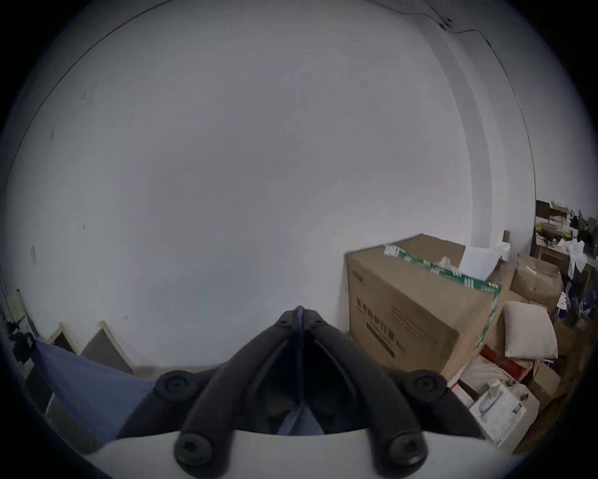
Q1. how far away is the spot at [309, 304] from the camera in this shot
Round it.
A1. The z-distance from the camera to the spot at [309, 304] is 32 inches.

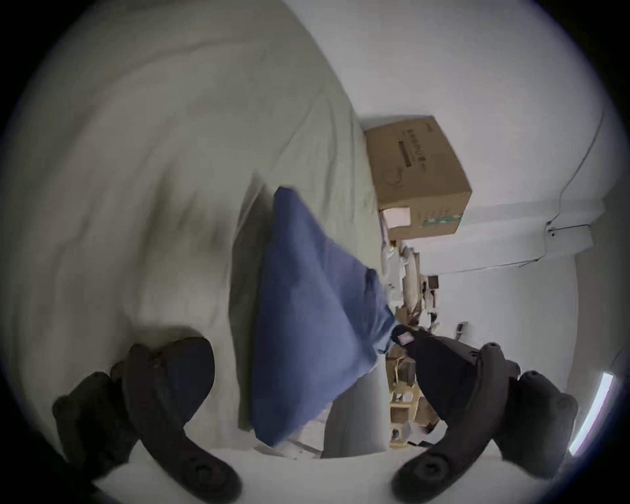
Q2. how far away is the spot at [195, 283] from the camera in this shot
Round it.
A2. The z-distance from the camera to the spot at [195, 283] is 3 inches.

